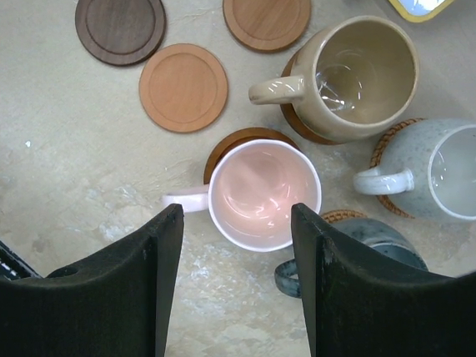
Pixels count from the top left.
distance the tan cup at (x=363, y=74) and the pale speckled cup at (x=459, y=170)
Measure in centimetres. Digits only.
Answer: 13.6
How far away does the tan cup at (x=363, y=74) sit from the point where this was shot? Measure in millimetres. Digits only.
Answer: 312
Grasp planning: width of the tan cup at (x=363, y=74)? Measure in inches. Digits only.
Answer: 5.1
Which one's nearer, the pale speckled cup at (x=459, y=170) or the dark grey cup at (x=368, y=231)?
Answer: dark grey cup
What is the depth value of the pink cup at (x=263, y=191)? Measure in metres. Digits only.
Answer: 0.338
